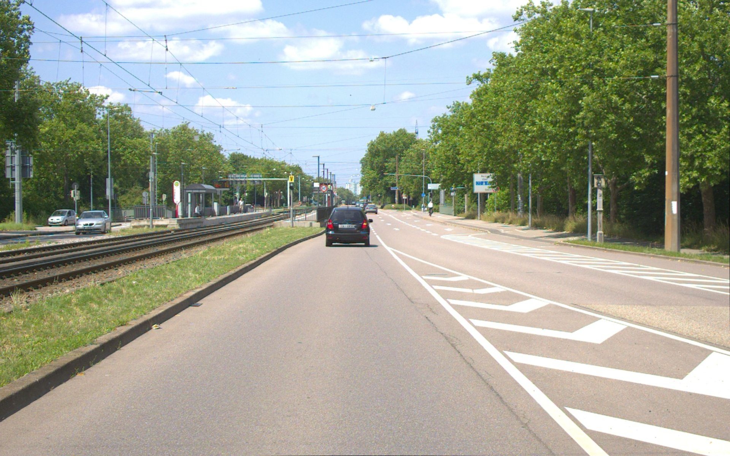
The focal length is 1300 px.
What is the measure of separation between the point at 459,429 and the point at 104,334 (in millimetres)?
5857

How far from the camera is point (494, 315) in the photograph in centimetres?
1891

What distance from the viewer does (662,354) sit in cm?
1413

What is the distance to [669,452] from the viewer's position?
328 inches

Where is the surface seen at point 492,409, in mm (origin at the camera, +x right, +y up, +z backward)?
(1006, -1422, -10045)

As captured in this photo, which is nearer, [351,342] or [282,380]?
[282,380]

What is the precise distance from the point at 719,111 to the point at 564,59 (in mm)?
8666

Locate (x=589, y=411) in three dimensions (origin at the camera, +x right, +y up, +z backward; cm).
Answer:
(173, -143, -994)

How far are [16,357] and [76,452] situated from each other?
4333 millimetres

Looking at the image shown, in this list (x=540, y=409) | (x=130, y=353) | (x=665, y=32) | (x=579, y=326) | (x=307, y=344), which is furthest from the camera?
(x=665, y=32)

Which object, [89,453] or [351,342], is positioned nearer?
[89,453]

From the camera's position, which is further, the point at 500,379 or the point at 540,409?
the point at 500,379

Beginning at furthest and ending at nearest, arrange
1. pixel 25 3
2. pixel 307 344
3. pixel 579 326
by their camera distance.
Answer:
pixel 25 3 > pixel 579 326 > pixel 307 344

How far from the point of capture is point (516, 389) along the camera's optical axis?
1109 cm

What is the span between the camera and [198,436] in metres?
8.70

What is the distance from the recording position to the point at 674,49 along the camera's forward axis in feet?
182

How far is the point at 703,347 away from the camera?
14.9 m

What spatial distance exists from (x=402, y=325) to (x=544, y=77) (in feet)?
167

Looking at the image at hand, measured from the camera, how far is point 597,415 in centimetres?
989

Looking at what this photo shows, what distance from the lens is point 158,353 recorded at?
13632 mm

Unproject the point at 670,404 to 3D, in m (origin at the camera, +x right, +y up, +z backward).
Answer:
(2.47, -1.45, -10.46)

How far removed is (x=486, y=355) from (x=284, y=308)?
21.1ft

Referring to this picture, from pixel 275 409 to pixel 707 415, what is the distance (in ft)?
10.8
